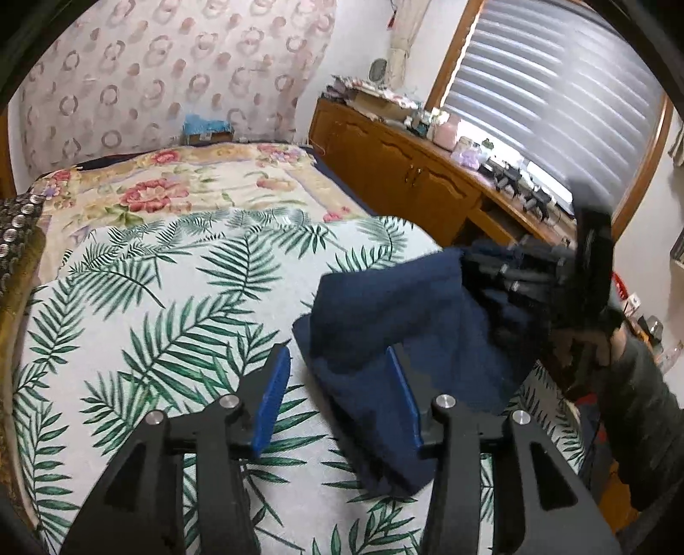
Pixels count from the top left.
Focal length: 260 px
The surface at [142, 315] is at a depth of 0.174 metres.
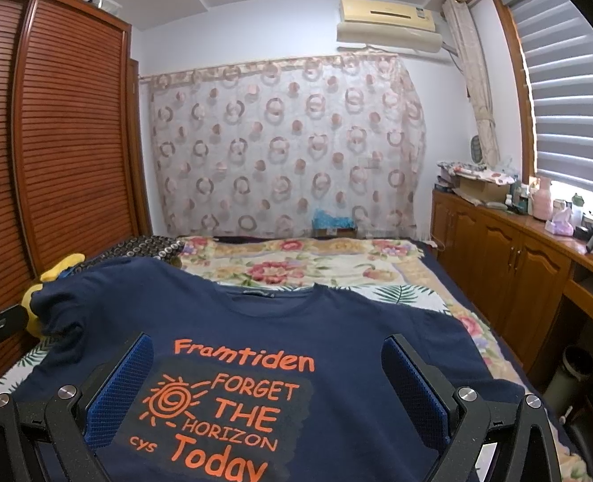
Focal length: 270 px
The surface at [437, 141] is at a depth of 1.984 metres.
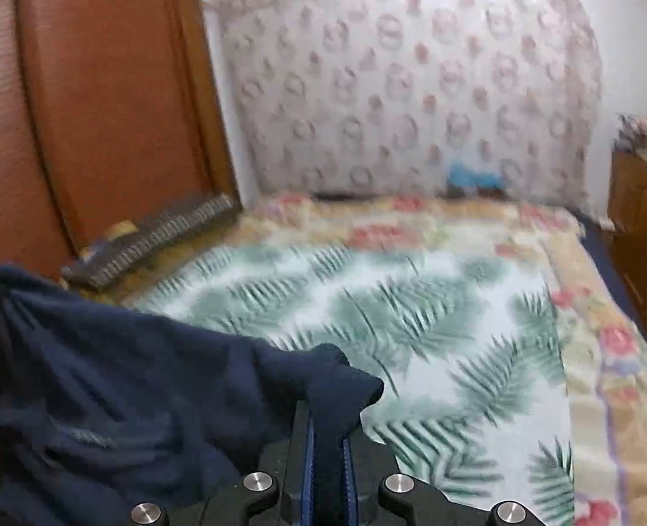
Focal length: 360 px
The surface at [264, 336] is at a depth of 0.381 metres.
